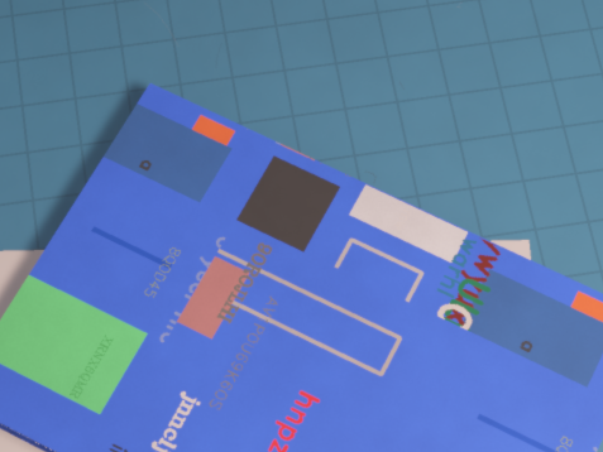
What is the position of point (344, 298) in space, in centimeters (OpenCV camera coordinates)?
(1.7, 2.9, 64.6)

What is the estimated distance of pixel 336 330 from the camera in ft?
2.101

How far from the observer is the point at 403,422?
24.61 inches

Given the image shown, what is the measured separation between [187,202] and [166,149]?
26mm

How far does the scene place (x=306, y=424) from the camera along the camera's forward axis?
2.047 ft

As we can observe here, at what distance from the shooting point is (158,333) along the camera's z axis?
638 mm

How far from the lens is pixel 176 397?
627mm

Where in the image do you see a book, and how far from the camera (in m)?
[311, 371], 0.633 m

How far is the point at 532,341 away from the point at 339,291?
79 millimetres

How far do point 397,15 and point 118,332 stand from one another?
192 millimetres

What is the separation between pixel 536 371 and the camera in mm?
635

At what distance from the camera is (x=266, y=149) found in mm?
673

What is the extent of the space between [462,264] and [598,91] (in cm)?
10.8

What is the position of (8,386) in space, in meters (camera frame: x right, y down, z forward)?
(-0.113, 0.062, 0.627)

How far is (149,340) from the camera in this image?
63.7 centimetres
